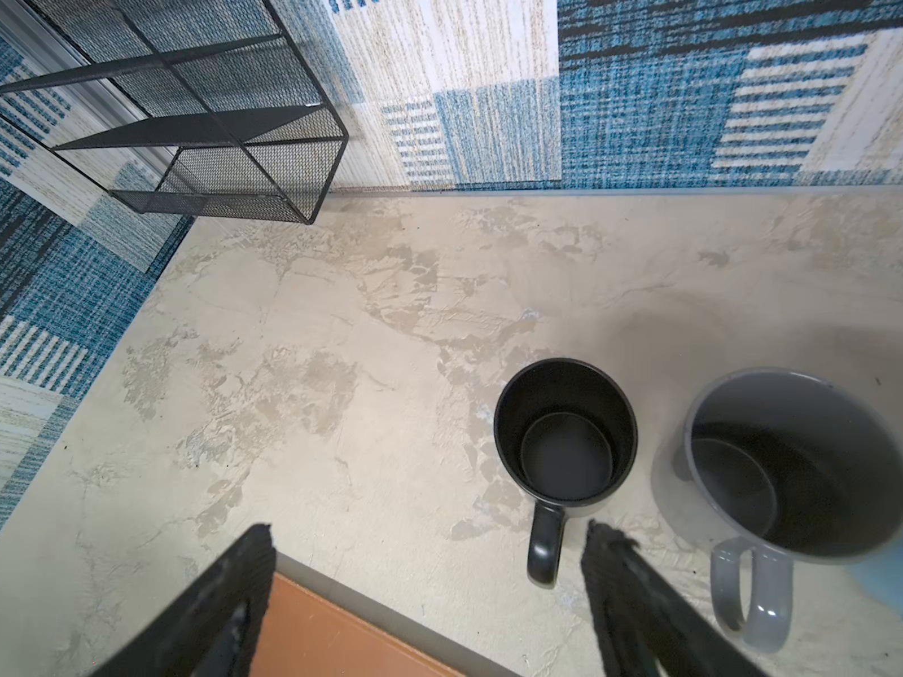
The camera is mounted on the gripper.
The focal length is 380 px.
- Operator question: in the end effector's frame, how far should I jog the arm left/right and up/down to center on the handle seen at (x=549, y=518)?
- right: 7.2 cm, down: 10.1 cm
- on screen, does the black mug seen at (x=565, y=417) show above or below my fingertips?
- above
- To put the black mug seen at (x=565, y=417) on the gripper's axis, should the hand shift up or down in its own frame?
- down
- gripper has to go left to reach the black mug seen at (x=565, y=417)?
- no
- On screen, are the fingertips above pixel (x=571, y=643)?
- yes
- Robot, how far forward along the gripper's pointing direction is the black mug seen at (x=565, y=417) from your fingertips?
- about 19.1 cm
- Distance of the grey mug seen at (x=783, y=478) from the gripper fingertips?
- about 27.5 cm
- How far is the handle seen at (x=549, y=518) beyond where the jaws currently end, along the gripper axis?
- about 9.0 cm
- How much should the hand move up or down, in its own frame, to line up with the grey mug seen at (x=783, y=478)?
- down: 10.0 cm
